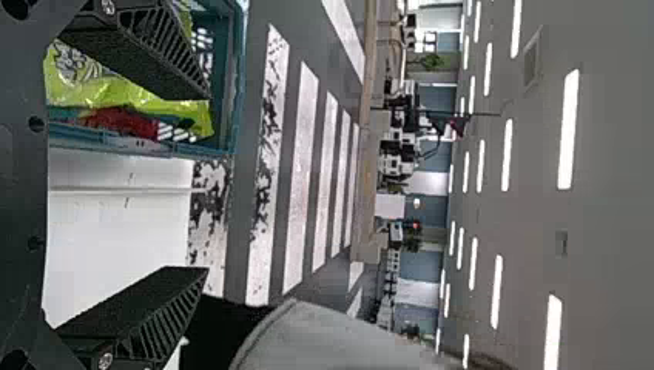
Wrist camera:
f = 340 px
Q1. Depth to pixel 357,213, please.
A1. 669.2 cm

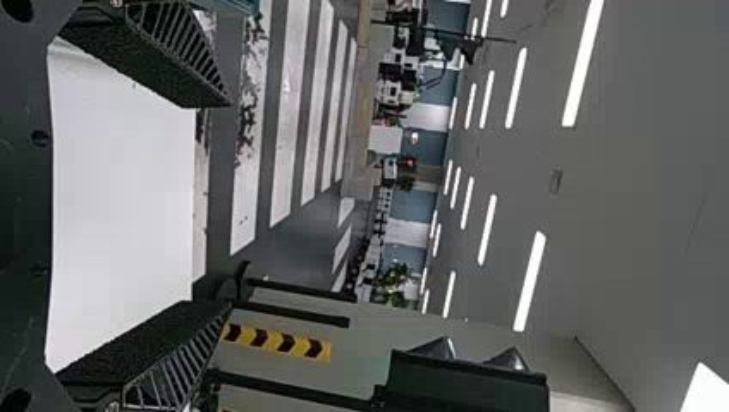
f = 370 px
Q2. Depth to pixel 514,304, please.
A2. 454.6 cm

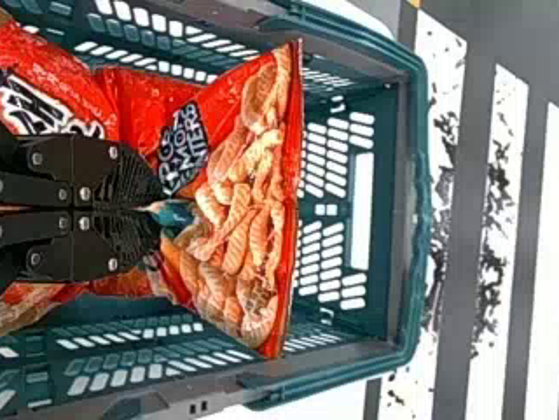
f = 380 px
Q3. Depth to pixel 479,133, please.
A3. 202.7 cm

